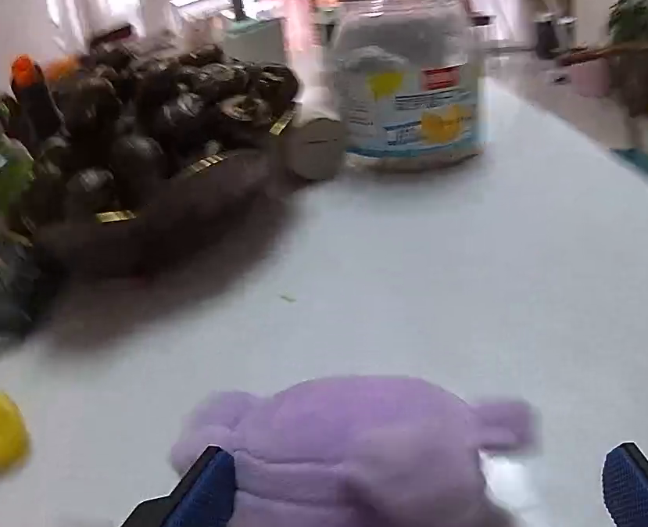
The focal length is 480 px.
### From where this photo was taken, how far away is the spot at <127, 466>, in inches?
6.7

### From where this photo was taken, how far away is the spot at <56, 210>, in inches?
8.8

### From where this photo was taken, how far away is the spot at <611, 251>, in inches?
8.8

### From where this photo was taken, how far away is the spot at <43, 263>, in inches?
11.3

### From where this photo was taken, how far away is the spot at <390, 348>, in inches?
7.7

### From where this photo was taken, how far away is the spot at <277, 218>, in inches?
12.1

